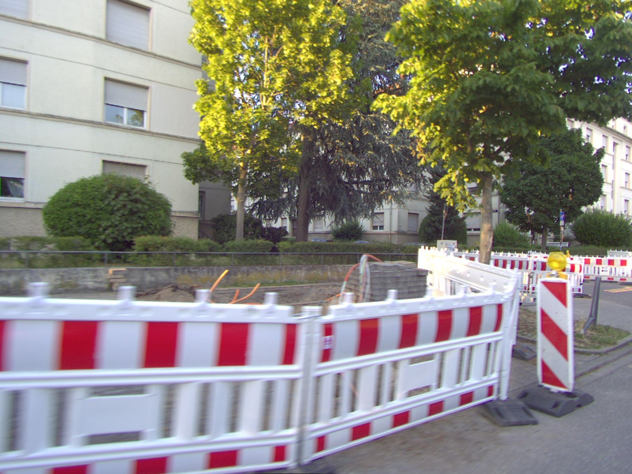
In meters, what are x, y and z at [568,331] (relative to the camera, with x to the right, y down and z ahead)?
(4.04, 1.46, 6.49)

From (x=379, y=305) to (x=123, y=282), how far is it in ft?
17.4

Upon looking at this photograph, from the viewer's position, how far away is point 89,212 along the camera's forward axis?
9347mm

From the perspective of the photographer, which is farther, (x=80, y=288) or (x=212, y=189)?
(x=212, y=189)

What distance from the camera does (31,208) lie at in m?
12.8

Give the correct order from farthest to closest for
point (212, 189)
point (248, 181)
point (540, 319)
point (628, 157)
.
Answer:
point (628, 157) → point (212, 189) → point (248, 181) → point (540, 319)

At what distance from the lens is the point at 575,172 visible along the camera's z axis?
24302 millimetres

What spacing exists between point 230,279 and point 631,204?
56.9 metres

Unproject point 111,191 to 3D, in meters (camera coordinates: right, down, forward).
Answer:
(-5.13, -1.10, 9.49)

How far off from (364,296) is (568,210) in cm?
2458

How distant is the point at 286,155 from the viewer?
12702mm

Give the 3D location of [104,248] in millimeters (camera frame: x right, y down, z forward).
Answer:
(-5264, 270, 9353)

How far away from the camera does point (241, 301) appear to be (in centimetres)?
845

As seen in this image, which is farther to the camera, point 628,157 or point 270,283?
point 628,157

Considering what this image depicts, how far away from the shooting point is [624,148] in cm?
4846

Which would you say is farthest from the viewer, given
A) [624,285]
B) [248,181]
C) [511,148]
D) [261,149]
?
[624,285]

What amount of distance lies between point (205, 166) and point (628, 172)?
5457 cm

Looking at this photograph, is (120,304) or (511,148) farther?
(511,148)

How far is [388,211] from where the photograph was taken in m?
34.9

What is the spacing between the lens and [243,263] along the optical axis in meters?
9.96

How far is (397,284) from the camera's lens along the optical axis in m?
6.20

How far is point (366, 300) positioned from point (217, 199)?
19272 millimetres

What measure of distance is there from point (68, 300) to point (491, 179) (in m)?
8.41
